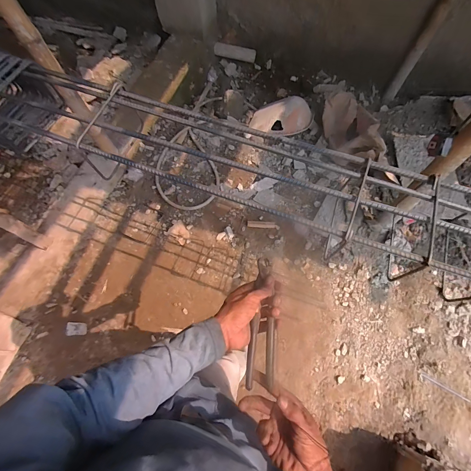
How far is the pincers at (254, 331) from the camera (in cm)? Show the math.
Endpoints: (258, 258), (252, 388)
Physical span ≈ 23.0 cm
Apparent span = √((258 − 252)² + (388 − 258)²) = 130 px
Focal length ≈ 280 px
Depth = focal length × physical span / apparent span = 280 × 23.0 / 130 = 49.5 cm
